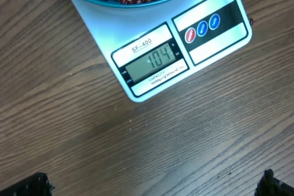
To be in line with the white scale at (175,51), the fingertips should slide 2 centimetres right.
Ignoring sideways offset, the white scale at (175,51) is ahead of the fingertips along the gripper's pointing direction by 17 centimetres.
